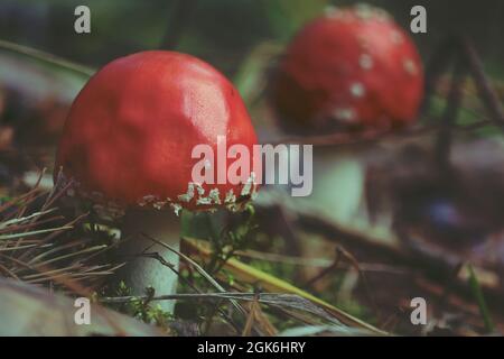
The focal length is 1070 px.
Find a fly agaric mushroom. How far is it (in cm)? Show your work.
Location: (151, 152)
Opposite edges: (133, 293), (165, 53)
Span in the image = √((165 − 133)² + (293 − 53)²) = 242 px
True span ≈ 7.8 cm
Depth = focal length × true span ÷ span in the image = 1070 × 7.8 ÷ 242 = 34.5 cm
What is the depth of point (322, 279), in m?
0.441
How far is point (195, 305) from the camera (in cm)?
36.9
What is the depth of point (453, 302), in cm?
43.6
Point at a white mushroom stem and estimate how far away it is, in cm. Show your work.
Location: (142, 245)
Opposite edges: (148, 210), (156, 303)
Span in the image = √((156 − 148)² + (303 − 210)²) = 93 px
True span ≈ 3.2 cm
Depth = focal length × true span ÷ span in the image = 1070 × 3.2 ÷ 93 = 36.8 cm
